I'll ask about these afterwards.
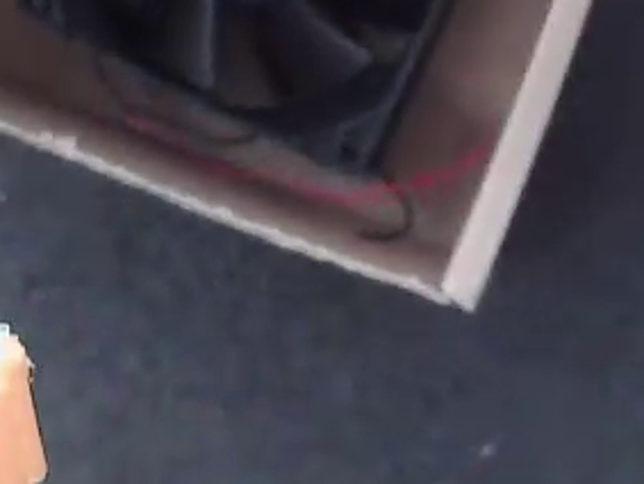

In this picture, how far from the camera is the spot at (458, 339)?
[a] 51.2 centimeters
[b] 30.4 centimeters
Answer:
[b]
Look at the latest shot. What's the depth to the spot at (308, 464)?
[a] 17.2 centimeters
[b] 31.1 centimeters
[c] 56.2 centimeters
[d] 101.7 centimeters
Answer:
[b]
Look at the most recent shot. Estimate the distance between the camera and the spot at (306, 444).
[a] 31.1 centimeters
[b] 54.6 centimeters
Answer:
[a]
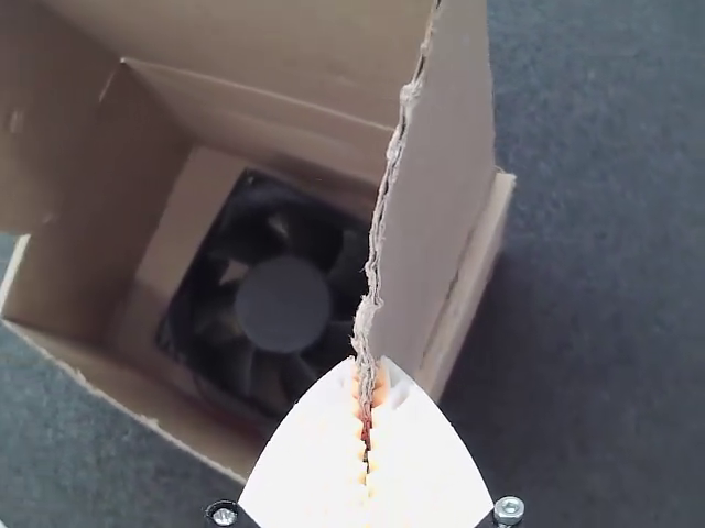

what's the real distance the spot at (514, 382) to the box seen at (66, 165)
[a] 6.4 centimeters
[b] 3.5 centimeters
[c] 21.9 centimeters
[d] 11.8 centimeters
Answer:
[c]
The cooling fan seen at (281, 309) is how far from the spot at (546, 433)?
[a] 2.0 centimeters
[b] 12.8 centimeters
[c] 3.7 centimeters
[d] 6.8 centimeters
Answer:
[b]
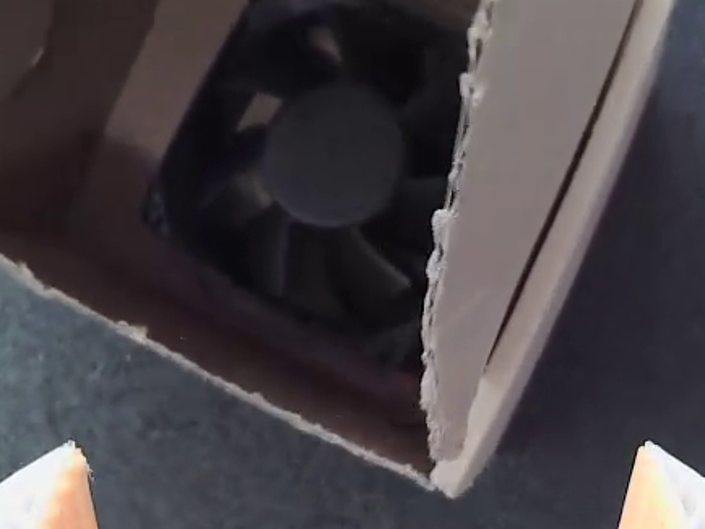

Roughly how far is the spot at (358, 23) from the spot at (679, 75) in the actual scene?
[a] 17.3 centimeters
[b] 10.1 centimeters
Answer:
[b]
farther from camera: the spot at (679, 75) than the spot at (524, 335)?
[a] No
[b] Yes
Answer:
[b]
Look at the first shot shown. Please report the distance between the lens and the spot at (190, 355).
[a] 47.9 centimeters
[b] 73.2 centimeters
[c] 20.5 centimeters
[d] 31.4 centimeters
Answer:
[d]
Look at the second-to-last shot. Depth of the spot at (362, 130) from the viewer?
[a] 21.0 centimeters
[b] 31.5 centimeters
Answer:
[a]
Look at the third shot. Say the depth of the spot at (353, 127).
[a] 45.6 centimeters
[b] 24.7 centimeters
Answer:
[b]
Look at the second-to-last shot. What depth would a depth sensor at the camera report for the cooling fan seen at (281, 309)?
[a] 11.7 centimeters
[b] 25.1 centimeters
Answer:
[b]
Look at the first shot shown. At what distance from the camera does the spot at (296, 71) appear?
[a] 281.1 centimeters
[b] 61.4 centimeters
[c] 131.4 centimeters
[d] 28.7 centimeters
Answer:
[d]
